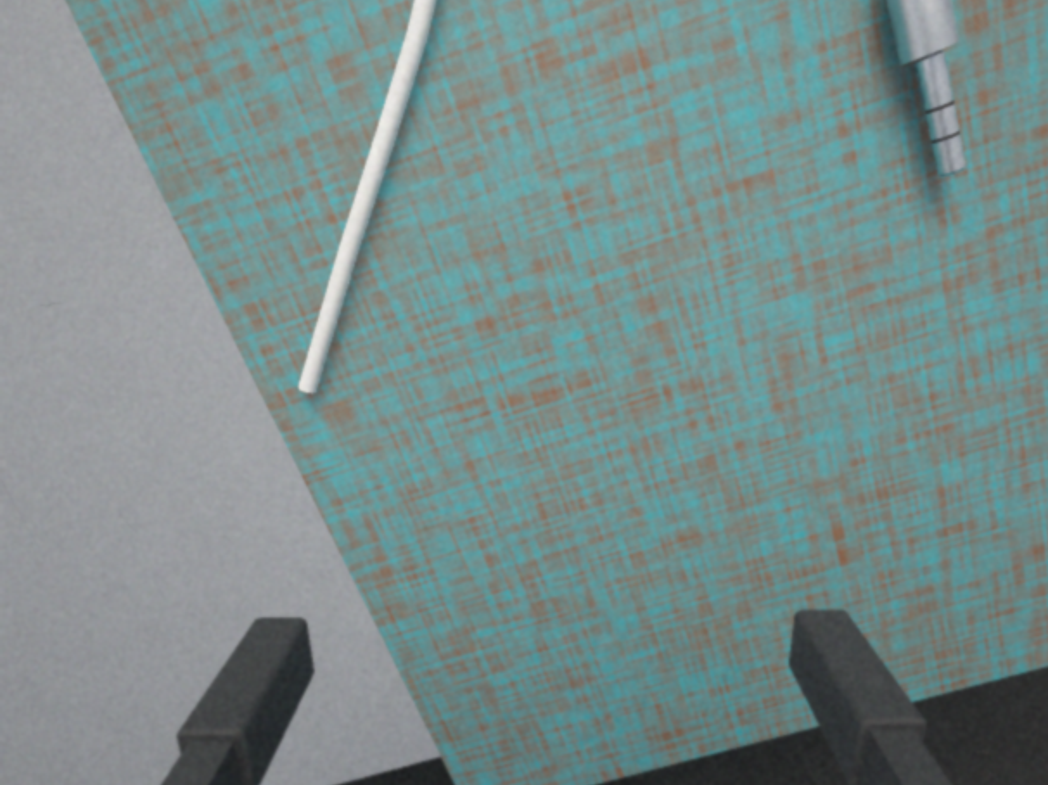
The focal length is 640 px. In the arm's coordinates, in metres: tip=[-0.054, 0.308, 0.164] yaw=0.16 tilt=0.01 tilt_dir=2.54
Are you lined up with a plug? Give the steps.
Plug: pixel (922, 38)
Going straight down, the gripper lands at: (551, 449)
Gap right in the picture ≈ 0.090 m
Gap up in the picture ≈ 0.109 m
Picture right, in the arm's axes = (cos(yaw), sin(yaw)) = (cos(0.16), sin(0.16)) = (0.987, 0.159)
Picture up, in the arm's axes = (-sin(yaw), cos(yaw)) = (-0.159, 0.987)
Move = gap right × picture right + gap up × picture up = 0.090 × (0.987, 0.159) + 0.109 × (-0.159, 0.987) = (0.071, 0.122) m
Goal = tip + move = (-0.054, 0.308) + (0.071, 0.122) = (0.017, 0.430) m
Length of the move = √(0.071² + 0.122²) = 0.141 m
Lined up (within 0.02 m)? 0.141 ≥ 0.02, so no
